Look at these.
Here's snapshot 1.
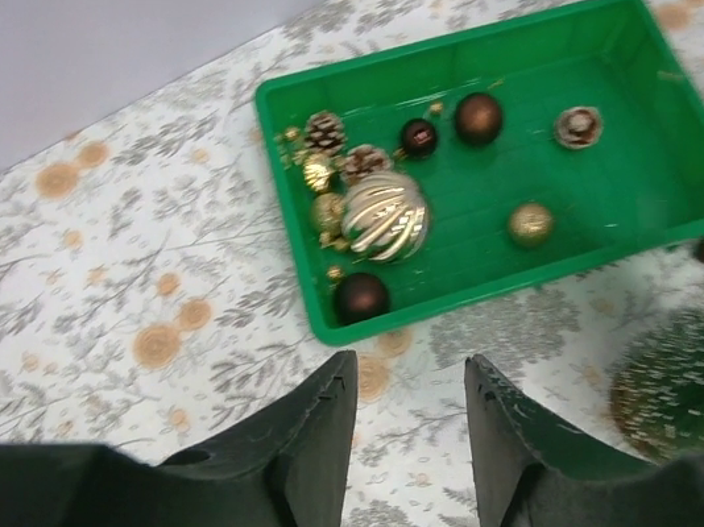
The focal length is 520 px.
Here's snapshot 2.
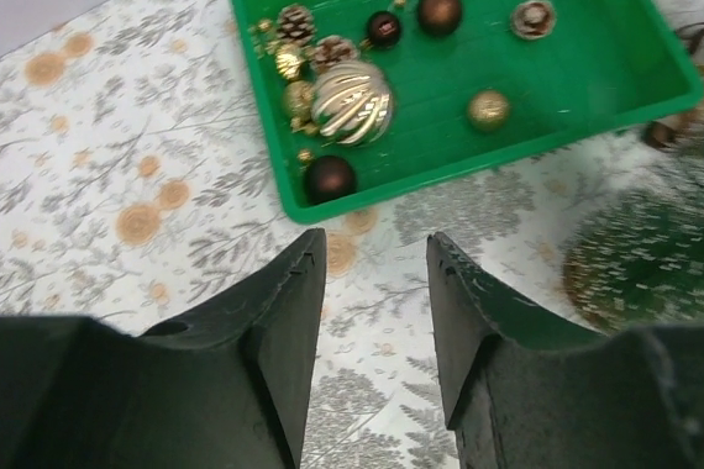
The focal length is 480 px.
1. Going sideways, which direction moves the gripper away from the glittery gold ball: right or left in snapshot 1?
left
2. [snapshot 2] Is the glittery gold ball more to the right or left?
right
